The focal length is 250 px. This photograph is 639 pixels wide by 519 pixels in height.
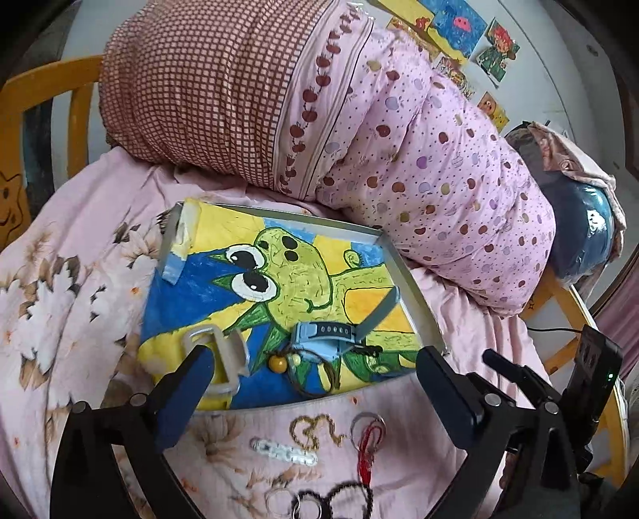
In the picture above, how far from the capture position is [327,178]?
1.192 ft

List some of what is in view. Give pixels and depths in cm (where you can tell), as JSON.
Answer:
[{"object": "beige watch", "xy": [218, 353]}, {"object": "shallow metal tray", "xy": [415, 292], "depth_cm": 36.6}, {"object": "rolled pink quilt", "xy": [419, 172], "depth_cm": 31.2}, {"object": "gold chain", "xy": [315, 421]}, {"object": "clear link bracelet", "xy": [284, 451]}, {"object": "yellow bead", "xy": [278, 363], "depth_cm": 21.8}]

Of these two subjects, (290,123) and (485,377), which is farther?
(485,377)

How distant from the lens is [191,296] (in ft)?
0.771

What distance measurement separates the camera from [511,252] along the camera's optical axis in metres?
0.373

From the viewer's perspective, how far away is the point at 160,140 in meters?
0.281

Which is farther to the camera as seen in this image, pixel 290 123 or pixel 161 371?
pixel 290 123

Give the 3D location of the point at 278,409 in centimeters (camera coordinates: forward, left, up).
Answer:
(19.9, 3.4, -12.0)

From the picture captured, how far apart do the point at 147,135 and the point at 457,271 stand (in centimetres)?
60.6

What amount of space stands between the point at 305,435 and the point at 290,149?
1.096ft

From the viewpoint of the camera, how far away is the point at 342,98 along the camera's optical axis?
238 mm

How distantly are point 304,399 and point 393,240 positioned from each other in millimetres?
317

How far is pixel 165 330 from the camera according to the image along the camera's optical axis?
0.187 meters

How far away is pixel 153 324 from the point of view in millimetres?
165

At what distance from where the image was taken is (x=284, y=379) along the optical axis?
0.223m

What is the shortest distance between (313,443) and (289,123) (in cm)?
35.4

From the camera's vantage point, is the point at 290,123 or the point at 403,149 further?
the point at 403,149

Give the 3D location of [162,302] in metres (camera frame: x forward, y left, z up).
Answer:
(0.196, 0.142, -0.023)
